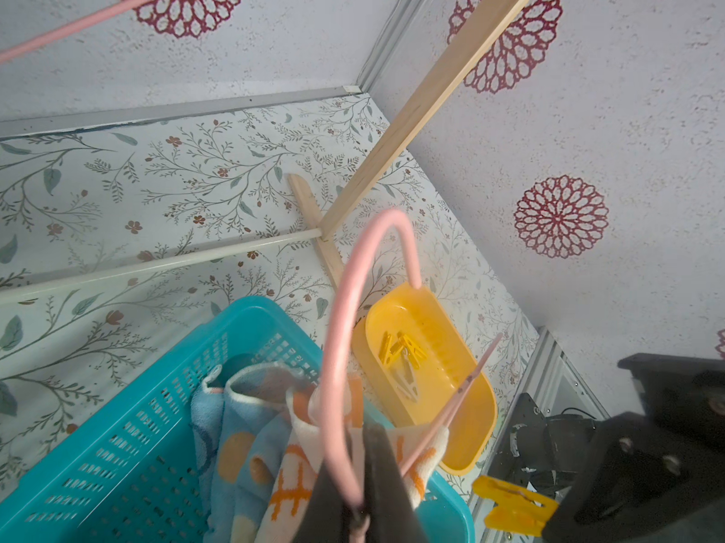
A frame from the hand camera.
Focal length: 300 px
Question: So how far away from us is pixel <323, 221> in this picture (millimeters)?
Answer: approx. 480 millimetres

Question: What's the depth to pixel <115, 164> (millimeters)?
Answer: approx. 386 millimetres

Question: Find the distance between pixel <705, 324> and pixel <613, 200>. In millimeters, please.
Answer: approx. 272 millimetres

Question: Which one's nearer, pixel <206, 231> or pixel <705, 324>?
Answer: pixel <206, 231>

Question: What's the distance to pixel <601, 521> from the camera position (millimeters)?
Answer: approx. 130 millimetres

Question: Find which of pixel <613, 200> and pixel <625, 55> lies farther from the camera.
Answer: pixel <613, 200>

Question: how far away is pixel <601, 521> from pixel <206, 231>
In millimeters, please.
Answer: approx. 445 millimetres

